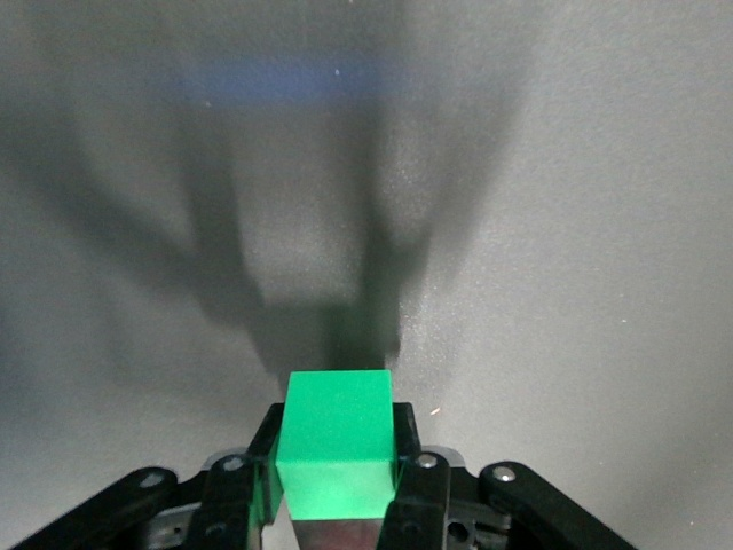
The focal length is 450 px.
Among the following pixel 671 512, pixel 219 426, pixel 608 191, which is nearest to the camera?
pixel 608 191

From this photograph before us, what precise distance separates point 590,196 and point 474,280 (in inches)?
1.66

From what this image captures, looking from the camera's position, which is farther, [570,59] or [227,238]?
[227,238]

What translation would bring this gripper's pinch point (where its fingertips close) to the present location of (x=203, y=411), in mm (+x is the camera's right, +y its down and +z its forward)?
(-59, -8, 19)

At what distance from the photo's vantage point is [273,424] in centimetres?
14.2

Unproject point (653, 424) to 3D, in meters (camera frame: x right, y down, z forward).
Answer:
(0.124, 0.063, 0.192)

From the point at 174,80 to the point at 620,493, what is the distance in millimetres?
264

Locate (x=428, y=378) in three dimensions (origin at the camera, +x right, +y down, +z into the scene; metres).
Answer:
(0.023, 0.038, 0.173)

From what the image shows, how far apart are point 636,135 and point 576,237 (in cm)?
3.3

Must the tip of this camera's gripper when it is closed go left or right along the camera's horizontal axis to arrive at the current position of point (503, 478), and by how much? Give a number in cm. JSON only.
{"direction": "right", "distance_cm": 4.3}

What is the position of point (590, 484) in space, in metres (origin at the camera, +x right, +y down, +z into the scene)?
(0.110, 0.102, 0.219)

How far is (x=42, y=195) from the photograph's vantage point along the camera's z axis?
12.6 cm

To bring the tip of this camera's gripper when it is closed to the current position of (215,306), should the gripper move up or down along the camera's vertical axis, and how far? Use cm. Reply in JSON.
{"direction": "up", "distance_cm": 5.3}

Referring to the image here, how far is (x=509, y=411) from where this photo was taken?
0.186 m

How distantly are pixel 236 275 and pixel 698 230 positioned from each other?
14.5 centimetres

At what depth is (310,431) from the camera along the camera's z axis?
126 mm

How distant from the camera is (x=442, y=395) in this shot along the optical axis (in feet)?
0.588

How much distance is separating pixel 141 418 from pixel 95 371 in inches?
1.19

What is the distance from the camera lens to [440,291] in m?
0.148

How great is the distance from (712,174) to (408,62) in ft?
0.304

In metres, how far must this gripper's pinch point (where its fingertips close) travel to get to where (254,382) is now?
0.042

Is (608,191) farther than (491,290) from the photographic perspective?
No

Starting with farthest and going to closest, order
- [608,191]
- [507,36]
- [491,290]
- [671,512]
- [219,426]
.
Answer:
[671,512] → [219,426] → [491,290] → [608,191] → [507,36]

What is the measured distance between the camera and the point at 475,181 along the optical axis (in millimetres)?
126

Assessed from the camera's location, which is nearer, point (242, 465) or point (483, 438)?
point (242, 465)

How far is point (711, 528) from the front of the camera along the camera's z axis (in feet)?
0.814

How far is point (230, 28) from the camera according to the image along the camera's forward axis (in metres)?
0.102
